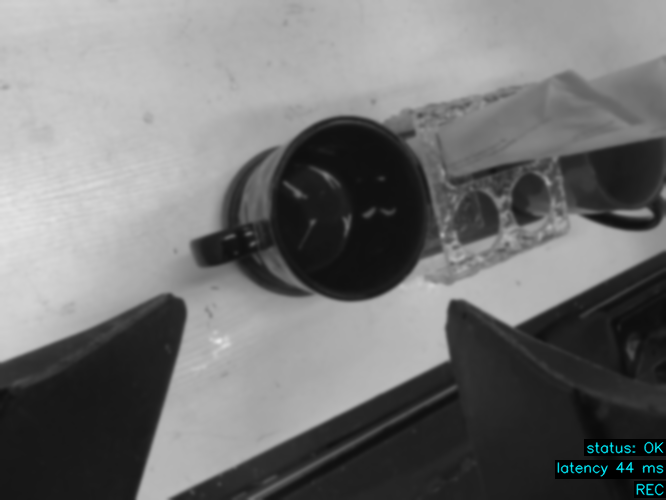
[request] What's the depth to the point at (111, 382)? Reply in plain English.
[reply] About 10.0 centimetres from the camera.
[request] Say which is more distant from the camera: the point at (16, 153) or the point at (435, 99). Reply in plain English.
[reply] Probably the point at (435, 99).
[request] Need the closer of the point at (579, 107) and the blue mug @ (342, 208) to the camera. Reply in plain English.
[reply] The point at (579, 107) is the nearer one.
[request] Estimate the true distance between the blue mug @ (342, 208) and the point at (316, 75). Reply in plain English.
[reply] About 11.1 centimetres, straight-line.
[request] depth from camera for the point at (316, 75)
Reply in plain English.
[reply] Maybe 33.3 centimetres.
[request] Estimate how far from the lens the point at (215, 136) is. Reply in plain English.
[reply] 30.2 centimetres.
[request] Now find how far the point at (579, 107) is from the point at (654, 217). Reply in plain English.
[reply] Somewhere around 20.7 centimetres.
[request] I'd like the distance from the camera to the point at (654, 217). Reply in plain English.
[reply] The point at (654, 217) sits about 33.8 centimetres away.
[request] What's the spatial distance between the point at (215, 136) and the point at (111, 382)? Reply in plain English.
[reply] Somewhere around 23.0 centimetres.
